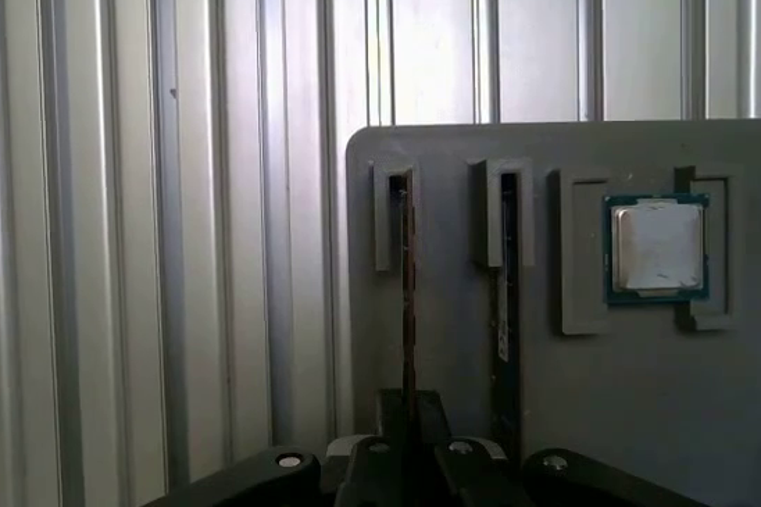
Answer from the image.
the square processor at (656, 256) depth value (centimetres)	18.6
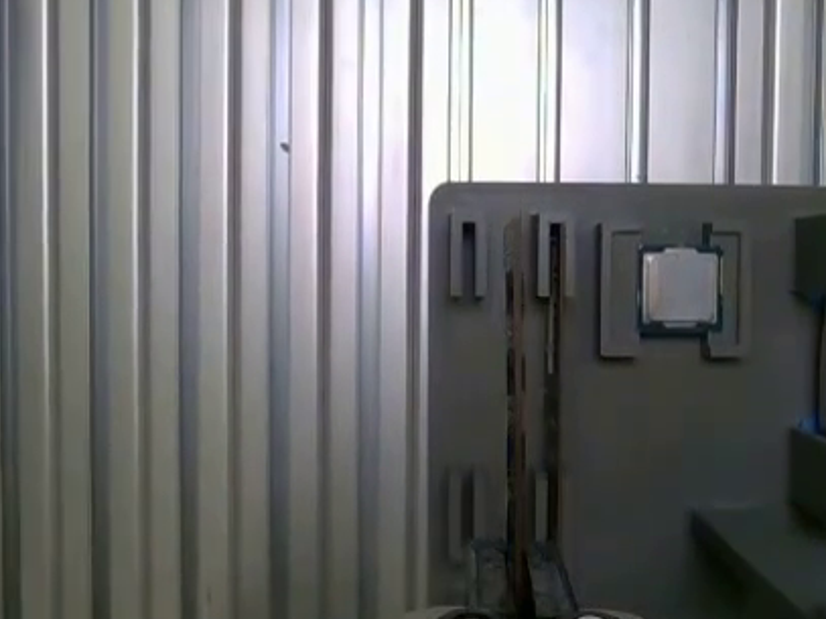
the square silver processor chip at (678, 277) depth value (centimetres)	33.7
